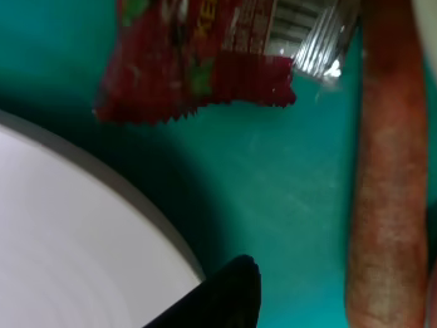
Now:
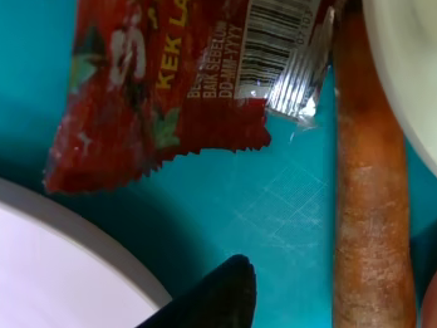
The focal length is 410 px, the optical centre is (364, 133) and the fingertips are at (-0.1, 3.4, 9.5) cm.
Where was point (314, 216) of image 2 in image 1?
[333, 179]
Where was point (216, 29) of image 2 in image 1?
out of view
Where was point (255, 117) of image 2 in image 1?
[282, 75]
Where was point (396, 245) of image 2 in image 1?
[413, 208]
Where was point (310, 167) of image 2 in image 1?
[332, 130]
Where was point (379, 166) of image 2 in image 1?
[402, 129]
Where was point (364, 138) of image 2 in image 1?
[388, 100]
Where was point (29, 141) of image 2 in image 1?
[58, 84]
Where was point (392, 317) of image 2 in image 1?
[405, 278]
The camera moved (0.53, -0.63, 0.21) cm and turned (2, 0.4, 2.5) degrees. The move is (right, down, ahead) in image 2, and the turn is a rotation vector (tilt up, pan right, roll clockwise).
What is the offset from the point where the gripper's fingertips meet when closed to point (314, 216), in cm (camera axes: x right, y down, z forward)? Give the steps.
Same point in image 1: (333, 179)
Lens distortion: small
Corrected for the turn = (333, 179) rotated by (-2, -0.4, -2.5) degrees = (332, 195)
Parallax in y = 195 - 216 = -21 px
Pixels from centre = 195 - 133 = 62 px
Depth = (focal length * move down - pixels from centre * move ahead) / parallax = (410 * (-0.63) - 62 * 0.21) / (-21) = (-258.3 - 13.02) / (-21) = -271.32 / (-21) = 12.9 cm
Right of the camera = (x - centre x) * depth / focal length = (314 - 364) * 12.9 / 410 = -1.6 cm
Down from the camera = (y - centre y) * depth / focal length = (216 - 133) * 12.9 / 410 = 2.6 cm
From the fingertips = (right, down, depth) - fingertips = (-1.6, 2.6, 12.9) - (-0.1, 3.4, 9.5) = (-1.5, -0.8, 3.4) cm
Would the fingertips close on that exact spot? no
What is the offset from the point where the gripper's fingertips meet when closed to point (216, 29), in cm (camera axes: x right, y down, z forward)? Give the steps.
Same point in image 1: out of view, so can't triangulate
Estimated depth ≈ 8.9 cm
Right of the camera = (x - centre x) * depth / focal length = (216 - 364) * 8.9 / 410 = -3.2 cm
Down from the camera = (y - centre y) * depth / focal length = (29 - 133) * 8.9 / 410 = -2.3 cm
From the fingertips = (right, down, depth) - fingertips = (-3.2, -2.3, 8.9) - (-0.1, 3.4, 9.5) = (-3.1, -5.7, -0.6) cm
Would the fingertips close on that exact spot? no
